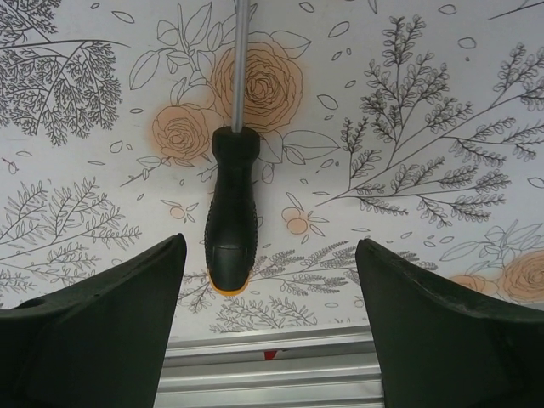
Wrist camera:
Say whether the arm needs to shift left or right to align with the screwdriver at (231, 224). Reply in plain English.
Left!

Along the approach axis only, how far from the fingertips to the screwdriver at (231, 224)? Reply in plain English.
Estimated 0.3 in.

